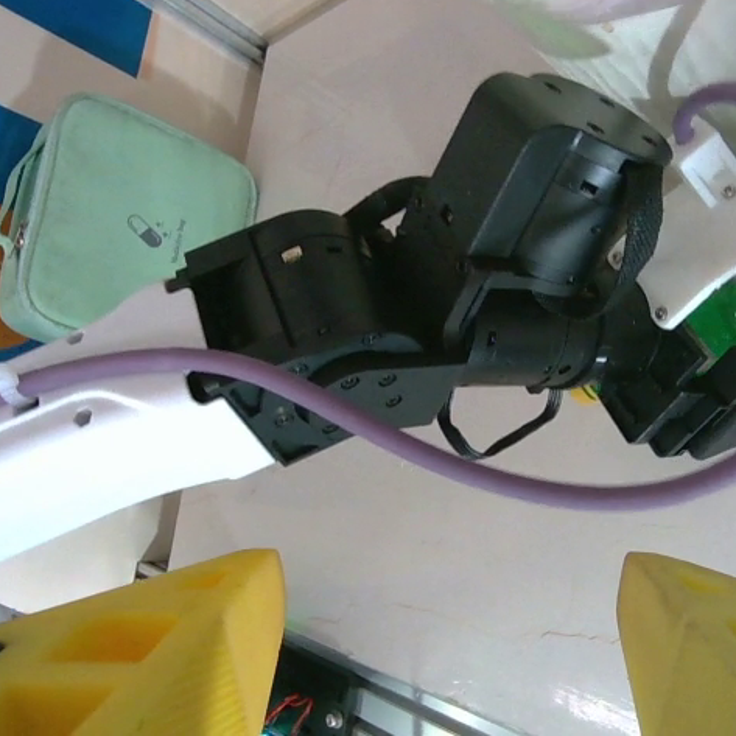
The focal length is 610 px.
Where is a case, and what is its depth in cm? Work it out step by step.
Location: (112, 223)
Edges: (1, 265), (194, 138)
Span in pixels = √((194 - 1)² + (265 - 138)²) = 231 px
True span ≈ 23.9 cm
Depth = focal length × true span / span in pixels = 610 × 23.9 / 231 = 63.1 cm
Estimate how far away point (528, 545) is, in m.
0.423
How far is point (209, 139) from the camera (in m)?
0.847
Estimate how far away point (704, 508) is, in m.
0.355
